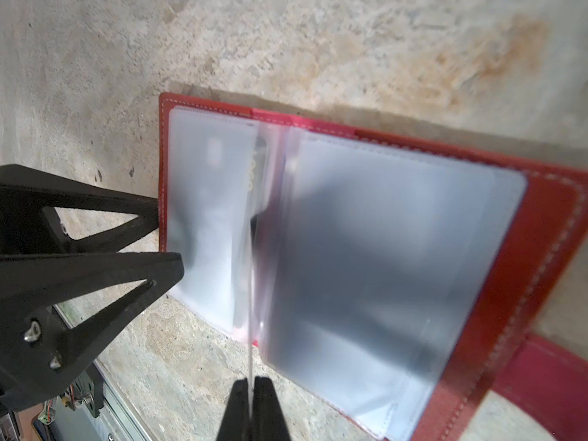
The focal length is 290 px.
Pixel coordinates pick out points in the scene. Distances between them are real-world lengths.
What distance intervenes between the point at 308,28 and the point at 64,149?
9.45 inches

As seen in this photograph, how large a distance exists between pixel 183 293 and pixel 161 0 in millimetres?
146

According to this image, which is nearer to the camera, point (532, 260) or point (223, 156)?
point (532, 260)

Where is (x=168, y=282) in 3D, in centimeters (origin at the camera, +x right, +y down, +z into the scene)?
(-6.3, 2.9, 13.7)

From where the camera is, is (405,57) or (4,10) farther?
(4,10)

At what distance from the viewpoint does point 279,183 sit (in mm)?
117

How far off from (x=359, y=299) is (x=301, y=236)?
3.0 cm

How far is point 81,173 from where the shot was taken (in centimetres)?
22.0

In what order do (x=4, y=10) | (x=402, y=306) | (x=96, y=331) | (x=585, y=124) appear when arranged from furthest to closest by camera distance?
(x=4, y=10) → (x=96, y=331) → (x=402, y=306) → (x=585, y=124)

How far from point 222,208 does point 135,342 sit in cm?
17.4

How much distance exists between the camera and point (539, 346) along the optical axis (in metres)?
0.088

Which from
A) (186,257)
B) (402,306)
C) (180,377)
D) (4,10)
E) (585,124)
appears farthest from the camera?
(4,10)

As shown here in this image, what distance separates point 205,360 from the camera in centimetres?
17.9

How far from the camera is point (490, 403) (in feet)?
0.323

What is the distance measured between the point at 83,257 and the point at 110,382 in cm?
25.7

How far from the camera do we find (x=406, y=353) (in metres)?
0.104

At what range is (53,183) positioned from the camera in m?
0.140

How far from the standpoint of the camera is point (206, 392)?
187mm

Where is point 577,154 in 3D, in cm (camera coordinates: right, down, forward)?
(6.4, -1.4, 7.8)

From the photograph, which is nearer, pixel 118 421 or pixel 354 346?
pixel 354 346

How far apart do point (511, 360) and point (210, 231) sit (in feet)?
0.407

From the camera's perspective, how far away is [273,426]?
0.070 meters

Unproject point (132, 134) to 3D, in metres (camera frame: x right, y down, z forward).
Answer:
(-0.102, -0.050, 0.170)
